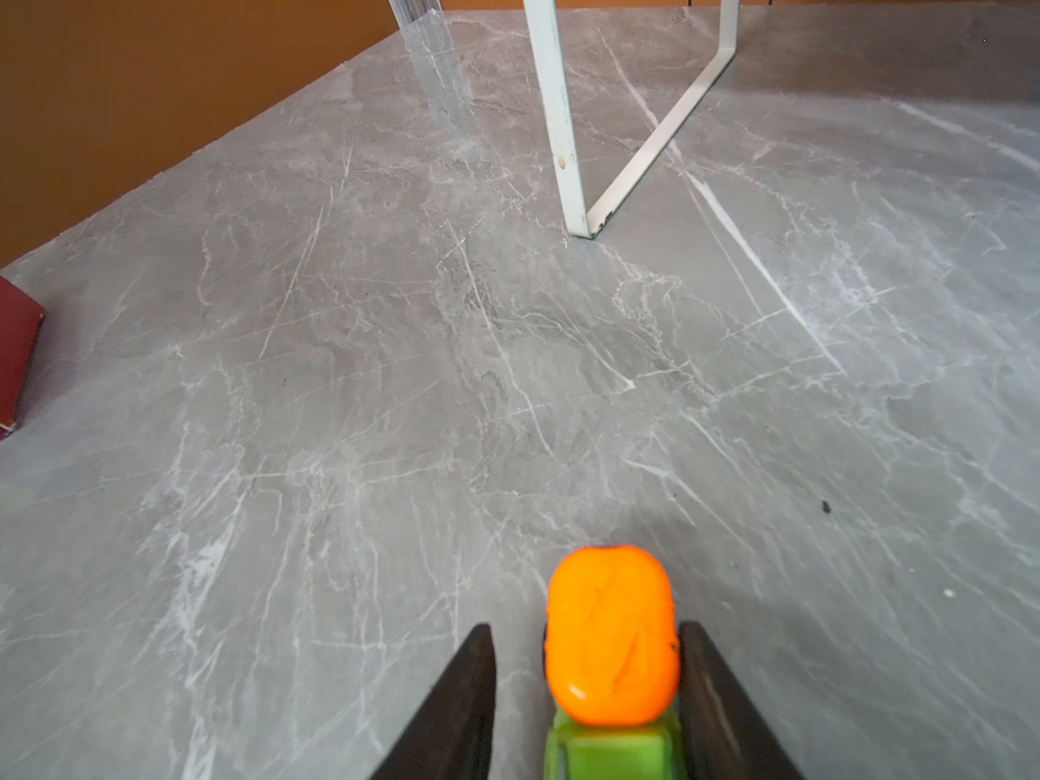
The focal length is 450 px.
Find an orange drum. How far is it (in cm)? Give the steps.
Location: (612, 650)
Edge pixels: (546, 640), (676, 633)
Apparent size = √((676 − 546)² + (640 − 633)²) = 130 px
True size ≈ 2.4 cm
Distance from the camera = focal length × true size / apparent size = 450 × 2.4 / 130 = 8.3 cm
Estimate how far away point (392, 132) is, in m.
0.326
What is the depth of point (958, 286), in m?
0.162
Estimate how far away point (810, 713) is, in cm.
10.0
